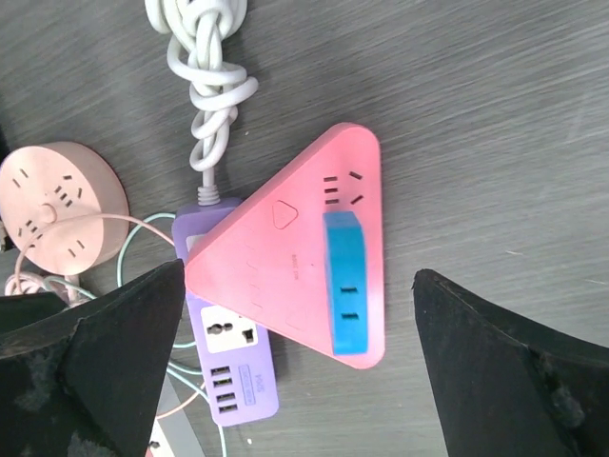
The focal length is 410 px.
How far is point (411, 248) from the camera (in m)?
0.264
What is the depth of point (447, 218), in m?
0.252
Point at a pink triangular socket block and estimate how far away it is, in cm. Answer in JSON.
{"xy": [254, 268], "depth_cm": 23.3}
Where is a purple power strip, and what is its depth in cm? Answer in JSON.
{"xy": [231, 340], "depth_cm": 27.8}
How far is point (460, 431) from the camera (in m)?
0.105
